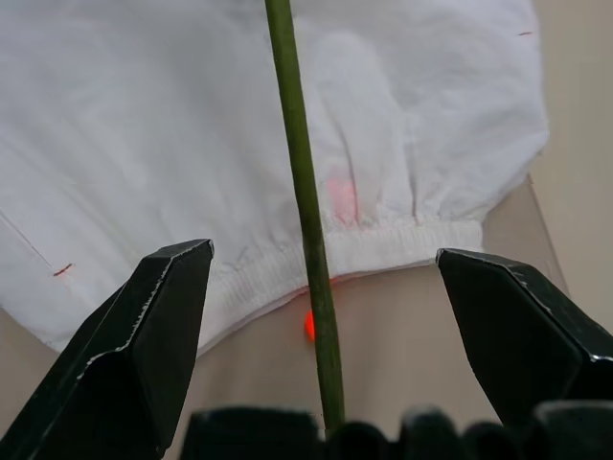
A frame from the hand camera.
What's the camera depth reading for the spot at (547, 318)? 0.061 m.
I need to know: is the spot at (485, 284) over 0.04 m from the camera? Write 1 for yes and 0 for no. 1
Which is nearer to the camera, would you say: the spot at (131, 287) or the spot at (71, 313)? The spot at (131, 287).
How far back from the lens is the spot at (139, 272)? 0.070 m.
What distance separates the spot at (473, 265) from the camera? 0.082 m.
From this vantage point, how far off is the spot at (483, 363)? 0.078 m.
